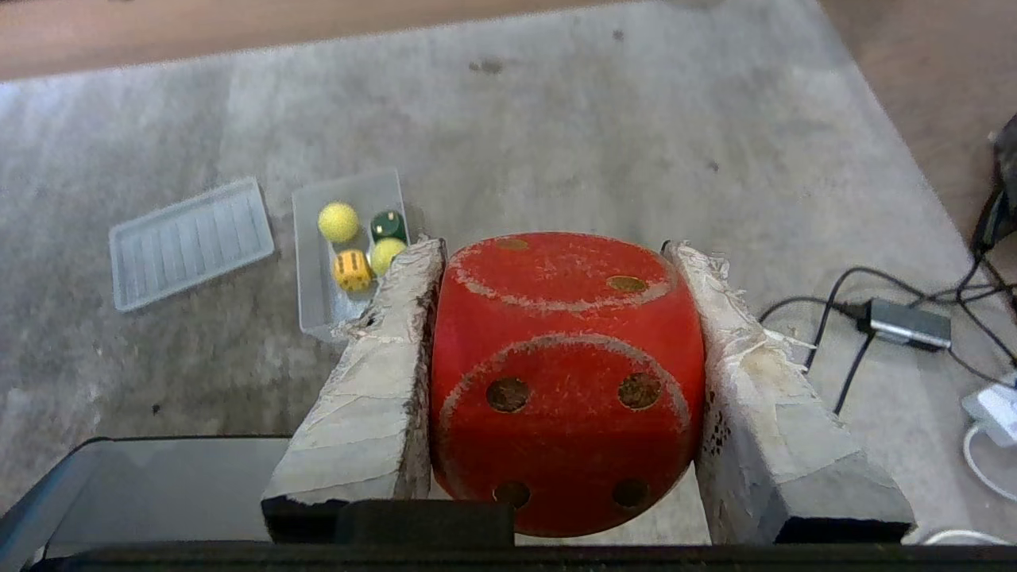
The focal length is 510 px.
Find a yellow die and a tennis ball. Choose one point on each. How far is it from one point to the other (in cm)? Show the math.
Yellow die: at (351, 271), depth ≈ 80.3 cm
Tennis ball: at (337, 217), depth ≈ 84.4 cm
Difference in the image plane ≈ 9.8 cm
Depth difference = 84.4 − 80.3 = 4.1 cm
Distance = √(difference in the image plane² + depth difference²) = √(9.8² + 4.1²) = 10.6 cm
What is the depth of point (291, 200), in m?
0.94
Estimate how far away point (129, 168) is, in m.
1.00
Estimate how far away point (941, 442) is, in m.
0.70
